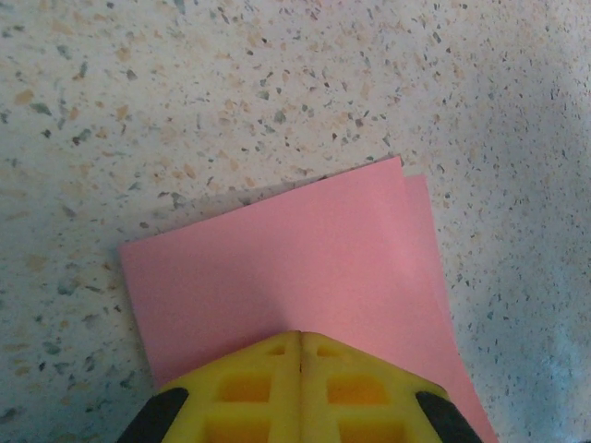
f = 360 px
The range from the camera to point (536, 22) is 187 millimeters.
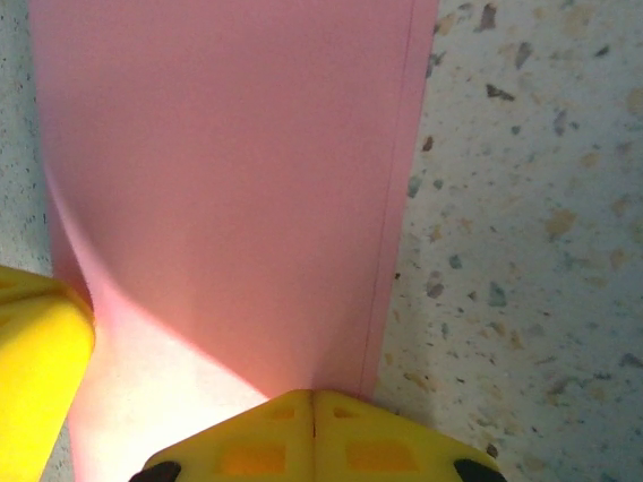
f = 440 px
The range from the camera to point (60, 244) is 161 millimeters.
